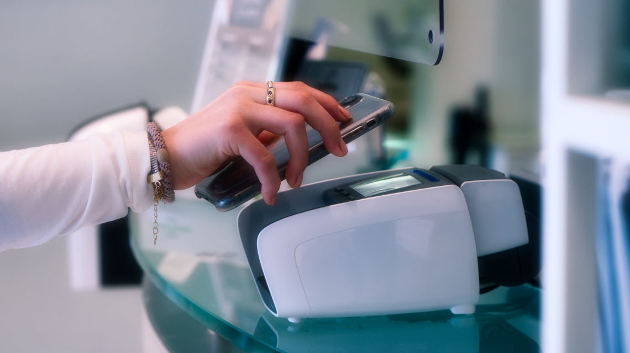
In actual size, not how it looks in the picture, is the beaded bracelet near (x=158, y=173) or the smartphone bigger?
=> the smartphone
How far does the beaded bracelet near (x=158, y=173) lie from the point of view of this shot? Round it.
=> 51 cm
